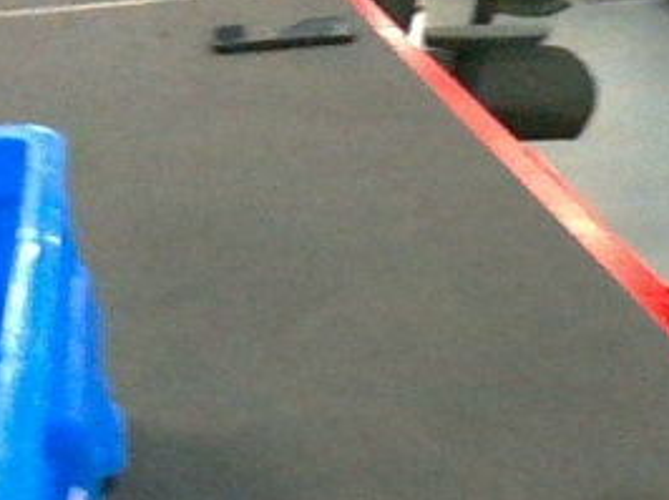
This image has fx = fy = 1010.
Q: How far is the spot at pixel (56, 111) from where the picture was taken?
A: Approximately 106.5cm.
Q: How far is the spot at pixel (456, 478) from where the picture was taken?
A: Approximately 50.2cm.
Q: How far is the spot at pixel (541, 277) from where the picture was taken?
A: Approximately 69.5cm.
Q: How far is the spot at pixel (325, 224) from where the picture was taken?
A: Approximately 80.0cm.
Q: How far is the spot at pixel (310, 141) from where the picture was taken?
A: Approximately 96.0cm.
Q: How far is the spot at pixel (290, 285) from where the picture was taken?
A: Approximately 71.0cm.
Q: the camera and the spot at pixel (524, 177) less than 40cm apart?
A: Nope.
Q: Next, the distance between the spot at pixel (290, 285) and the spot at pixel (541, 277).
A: About 17.3cm, straight-line.
